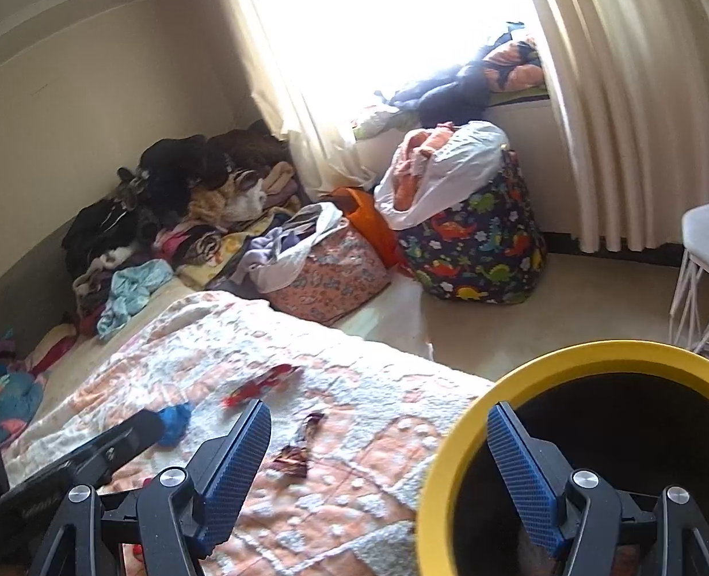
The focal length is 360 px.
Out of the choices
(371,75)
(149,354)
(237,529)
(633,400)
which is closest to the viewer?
(633,400)

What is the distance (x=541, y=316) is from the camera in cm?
106.5

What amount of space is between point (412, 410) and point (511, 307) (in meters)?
0.99

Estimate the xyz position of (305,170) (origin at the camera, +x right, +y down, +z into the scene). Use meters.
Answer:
(-0.273, -0.645, 1.850)

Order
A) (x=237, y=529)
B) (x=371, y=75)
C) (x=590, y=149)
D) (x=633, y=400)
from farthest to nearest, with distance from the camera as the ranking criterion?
1. (x=371, y=75)
2. (x=590, y=149)
3. (x=237, y=529)
4. (x=633, y=400)

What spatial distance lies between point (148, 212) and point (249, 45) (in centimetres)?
109.5

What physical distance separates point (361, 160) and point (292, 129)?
1.483ft

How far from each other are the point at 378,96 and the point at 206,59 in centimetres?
156.2

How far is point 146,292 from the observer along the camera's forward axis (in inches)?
51.80

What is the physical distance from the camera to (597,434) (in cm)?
23.8

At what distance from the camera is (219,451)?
8.8cm

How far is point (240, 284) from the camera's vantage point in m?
1.69

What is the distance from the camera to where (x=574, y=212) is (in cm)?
111.4

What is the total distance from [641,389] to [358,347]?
0.32m

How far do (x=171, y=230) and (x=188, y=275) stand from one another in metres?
0.27

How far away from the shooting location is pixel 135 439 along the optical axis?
0.14m

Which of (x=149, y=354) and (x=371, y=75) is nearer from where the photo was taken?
(x=149, y=354)

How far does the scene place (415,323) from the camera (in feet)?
4.33

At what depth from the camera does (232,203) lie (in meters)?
1.73

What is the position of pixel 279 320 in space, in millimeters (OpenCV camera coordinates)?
(-124, 52, 574)

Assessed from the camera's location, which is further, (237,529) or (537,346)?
(537,346)

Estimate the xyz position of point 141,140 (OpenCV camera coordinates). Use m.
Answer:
(-1.546, -1.088, 2.061)

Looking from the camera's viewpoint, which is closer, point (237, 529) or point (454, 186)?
point (237, 529)
